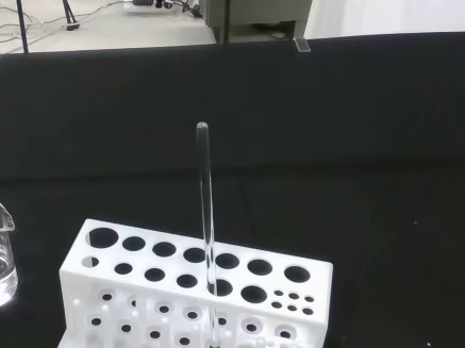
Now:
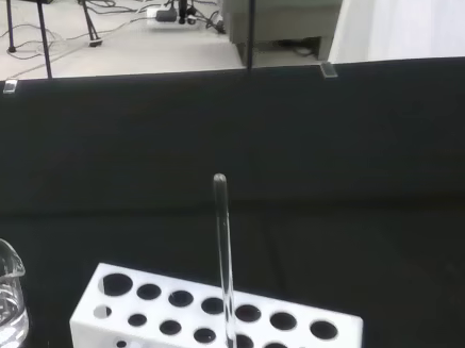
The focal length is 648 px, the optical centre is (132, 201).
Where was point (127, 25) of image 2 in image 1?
[104, 8]
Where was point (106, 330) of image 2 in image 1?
[94, 278]
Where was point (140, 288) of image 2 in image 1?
[126, 241]
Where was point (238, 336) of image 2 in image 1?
[218, 281]
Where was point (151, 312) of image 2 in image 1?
[136, 261]
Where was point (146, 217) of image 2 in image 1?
[128, 182]
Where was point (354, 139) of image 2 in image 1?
[327, 109]
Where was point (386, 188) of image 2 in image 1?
[356, 153]
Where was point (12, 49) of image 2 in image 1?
out of view
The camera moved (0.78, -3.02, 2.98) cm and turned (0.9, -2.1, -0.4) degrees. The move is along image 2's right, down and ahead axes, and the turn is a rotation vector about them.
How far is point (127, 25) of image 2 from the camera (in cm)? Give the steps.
Same point in image 1: (104, 8)
Lens distortion: small
With the camera's turn undone = (104, 8) rotated by (-0.9, 2.1, 0.4) degrees = (129, 19)
Parallax in y = 19 - 25 = -6 px, too small to triangulate
Estimated depth ≈ 293.9 cm
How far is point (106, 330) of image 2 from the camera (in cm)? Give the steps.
Same point in image 1: (94, 278)
Lens distortion: small
With the camera's turn undone = (94, 278) rotated by (-0.9, 2.1, 0.4) degrees = (117, 288)
Parallax in y = 288 - 330 = -42 px
Pixels from centre = 288 - 201 = 87 px
Depth = (focal length * move down - pixels from centre * move ahead) / parallax = (648 * (-3.02) - 87 * 2.98) / (-42) = (-1956.96 - 259.26) / (-42) = -2216.22 / (-42) = 52.8 cm
